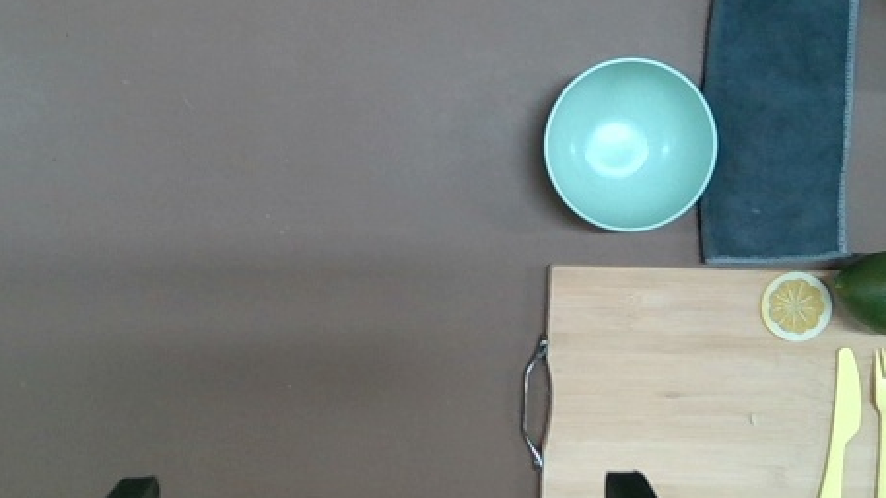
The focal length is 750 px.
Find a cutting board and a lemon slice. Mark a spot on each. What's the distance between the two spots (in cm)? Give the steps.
Cutting board: at (675, 388), depth ≈ 62.9 cm
Lemon slice: at (795, 306), depth ≈ 62.2 cm
Difference across the image ≈ 12.0 cm
Depth difference = 62.9 - 62.2 = 0.7 cm
Straight-line distance = √(difference across the image² + depth difference²) = √(12.0² + 0.7²) = 12.0 cm
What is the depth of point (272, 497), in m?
0.650
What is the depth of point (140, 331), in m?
0.644
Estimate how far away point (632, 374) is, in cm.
62.9
